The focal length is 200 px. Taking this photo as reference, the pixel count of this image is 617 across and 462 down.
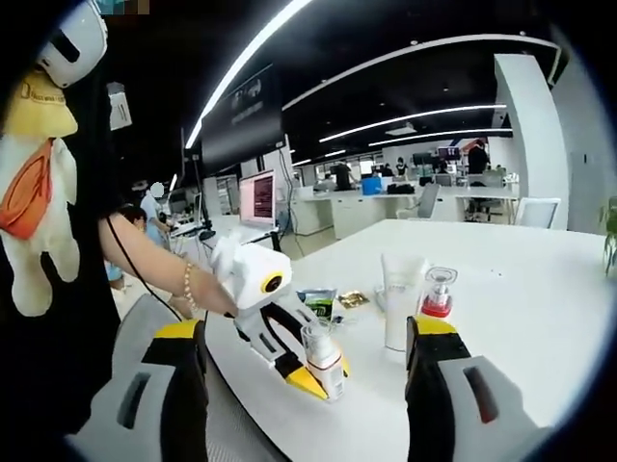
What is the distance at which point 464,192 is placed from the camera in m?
2.022

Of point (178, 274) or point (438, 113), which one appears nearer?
point (178, 274)

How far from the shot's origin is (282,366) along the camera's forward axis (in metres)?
0.178

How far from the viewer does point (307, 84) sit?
106.39 inches

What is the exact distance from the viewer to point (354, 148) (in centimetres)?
526.2

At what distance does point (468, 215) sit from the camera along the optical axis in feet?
8.920

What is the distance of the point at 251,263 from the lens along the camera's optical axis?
191mm

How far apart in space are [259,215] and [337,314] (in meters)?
0.593

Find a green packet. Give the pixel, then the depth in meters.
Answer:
(318, 303), 0.481 meters

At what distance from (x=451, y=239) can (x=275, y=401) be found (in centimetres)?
83.3

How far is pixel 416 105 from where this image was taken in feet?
11.020

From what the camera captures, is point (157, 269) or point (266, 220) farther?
point (266, 220)

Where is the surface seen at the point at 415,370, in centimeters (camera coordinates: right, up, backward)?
(5.0, -6.2, -6.6)

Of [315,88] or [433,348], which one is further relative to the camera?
[315,88]

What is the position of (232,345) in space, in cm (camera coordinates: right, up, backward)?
(-15.5, -24.1, -36.7)

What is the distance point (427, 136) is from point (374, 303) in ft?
19.861

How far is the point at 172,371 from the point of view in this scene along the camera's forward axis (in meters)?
0.052

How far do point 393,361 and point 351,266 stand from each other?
16.64 inches
